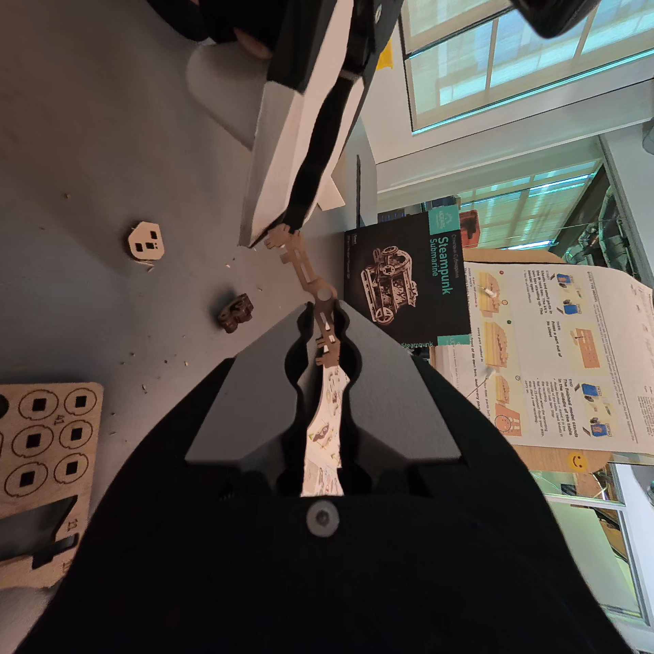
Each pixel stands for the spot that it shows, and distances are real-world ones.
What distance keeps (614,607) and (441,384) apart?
187.17 inches

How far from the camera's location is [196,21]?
0.171m

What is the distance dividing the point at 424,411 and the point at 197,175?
195 mm

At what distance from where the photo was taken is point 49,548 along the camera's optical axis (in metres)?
0.100

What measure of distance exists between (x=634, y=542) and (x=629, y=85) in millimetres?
4300

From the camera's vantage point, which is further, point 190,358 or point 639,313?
point 639,313

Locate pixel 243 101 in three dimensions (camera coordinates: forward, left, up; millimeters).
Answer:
(114, 35, 94)

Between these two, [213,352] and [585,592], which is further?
[213,352]

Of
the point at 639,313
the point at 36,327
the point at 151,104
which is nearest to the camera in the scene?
the point at 36,327

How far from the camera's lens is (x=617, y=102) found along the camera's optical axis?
2.498 meters

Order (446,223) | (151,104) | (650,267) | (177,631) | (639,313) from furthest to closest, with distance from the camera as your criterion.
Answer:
(650,267)
(639,313)
(446,223)
(151,104)
(177,631)

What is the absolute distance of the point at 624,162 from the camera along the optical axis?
247.0 centimetres

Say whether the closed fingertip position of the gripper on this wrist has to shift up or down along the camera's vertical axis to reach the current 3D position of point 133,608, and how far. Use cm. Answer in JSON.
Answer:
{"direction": "down", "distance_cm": 5.5}

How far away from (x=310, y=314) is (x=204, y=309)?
0.088 meters

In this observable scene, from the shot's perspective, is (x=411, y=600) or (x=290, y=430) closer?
(x=411, y=600)

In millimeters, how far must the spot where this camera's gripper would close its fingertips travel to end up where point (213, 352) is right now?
83

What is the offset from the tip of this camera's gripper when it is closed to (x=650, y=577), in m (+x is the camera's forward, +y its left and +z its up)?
(2.420, -3.035, -2.363)

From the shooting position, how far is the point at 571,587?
0.148 ft

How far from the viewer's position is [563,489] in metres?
3.244

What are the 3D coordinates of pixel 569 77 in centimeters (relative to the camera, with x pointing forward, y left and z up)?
(252.4, -222.9, 229.8)

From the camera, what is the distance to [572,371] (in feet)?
1.319

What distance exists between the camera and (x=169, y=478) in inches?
2.37

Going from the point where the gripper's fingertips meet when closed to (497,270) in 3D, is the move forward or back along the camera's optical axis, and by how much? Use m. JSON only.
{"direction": "forward", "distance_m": 0.305}

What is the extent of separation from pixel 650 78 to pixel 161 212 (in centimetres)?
431.8

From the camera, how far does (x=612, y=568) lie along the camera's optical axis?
2889mm

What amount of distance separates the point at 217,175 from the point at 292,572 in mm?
223

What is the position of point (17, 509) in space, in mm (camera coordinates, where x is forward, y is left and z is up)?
(91, 102, -60)
